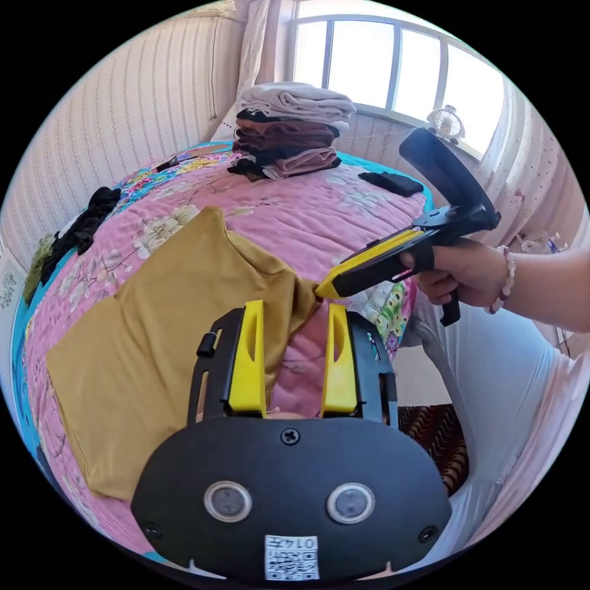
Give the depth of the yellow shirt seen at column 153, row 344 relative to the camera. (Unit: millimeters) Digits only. 155
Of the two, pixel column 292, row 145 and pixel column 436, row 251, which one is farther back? pixel column 292, row 145
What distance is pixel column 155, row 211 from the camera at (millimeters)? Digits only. 325
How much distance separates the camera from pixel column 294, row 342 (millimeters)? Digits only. 172
